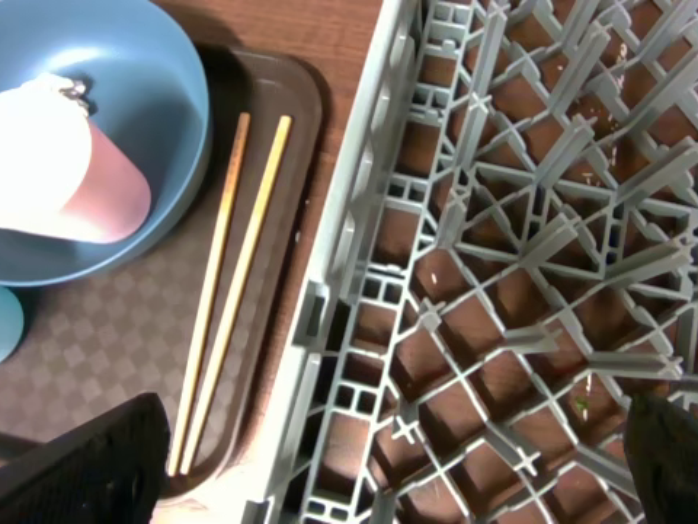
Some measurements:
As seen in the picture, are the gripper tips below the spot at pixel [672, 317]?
yes
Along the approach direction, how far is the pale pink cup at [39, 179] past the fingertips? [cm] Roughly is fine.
roughly 16 centimeters
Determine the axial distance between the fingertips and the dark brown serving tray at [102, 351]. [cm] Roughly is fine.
roughly 18 centimeters
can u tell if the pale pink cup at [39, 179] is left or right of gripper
left
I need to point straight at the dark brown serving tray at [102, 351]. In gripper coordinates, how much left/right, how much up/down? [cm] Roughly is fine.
19 centimeters to the left, 11 centimeters down
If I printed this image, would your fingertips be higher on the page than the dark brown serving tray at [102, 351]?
no
